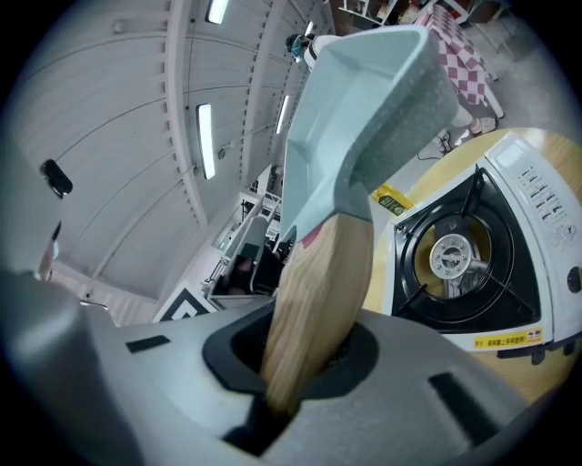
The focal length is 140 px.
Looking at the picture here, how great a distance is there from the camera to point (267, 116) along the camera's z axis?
3.45 m

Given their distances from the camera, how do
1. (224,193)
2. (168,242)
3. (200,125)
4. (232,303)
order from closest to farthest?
1. (232,303)
2. (200,125)
3. (168,242)
4. (224,193)

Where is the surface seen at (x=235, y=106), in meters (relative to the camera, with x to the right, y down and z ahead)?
(-1.140, -2.525, 2.127)

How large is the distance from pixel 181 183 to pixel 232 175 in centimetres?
180.0

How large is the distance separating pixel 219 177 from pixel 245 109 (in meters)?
1.74

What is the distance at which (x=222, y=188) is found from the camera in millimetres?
3375

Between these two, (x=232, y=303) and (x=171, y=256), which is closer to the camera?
(x=232, y=303)

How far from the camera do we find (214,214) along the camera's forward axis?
3585 mm

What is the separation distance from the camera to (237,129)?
2.66 metres

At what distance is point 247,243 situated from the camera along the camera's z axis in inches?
6.67

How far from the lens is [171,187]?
1760mm

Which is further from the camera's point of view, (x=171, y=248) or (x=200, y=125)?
(x=171, y=248)

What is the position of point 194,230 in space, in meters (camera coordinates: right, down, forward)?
(-2.357, 0.016, 2.908)

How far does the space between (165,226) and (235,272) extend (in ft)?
9.37

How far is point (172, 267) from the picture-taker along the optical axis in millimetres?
2475

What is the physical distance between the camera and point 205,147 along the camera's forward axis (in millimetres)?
1655

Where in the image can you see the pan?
(365, 117)

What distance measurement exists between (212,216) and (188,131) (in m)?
2.38
